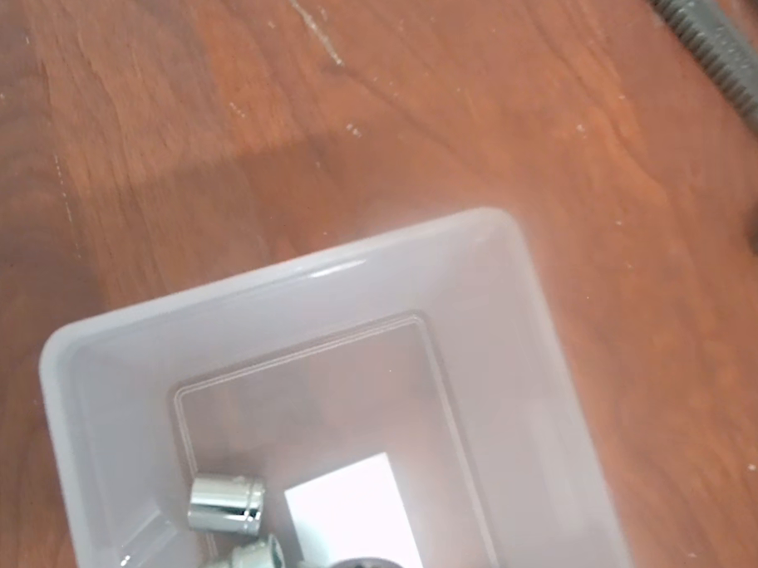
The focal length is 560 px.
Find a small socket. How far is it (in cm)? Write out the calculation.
Pixel: (224, 498)
Endpoints: (190, 500), (262, 508)
Apparent span = sqrt((262 - 190)^2 + (508 - 500)^2) = 72 px
Real span ≈ 2.2 cm
Depth = focal length * real span / apparent span = 560 * 2.2 / 72 = 17.1 cm
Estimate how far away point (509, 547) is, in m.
0.183
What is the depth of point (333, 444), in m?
0.191
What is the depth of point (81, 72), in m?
0.210
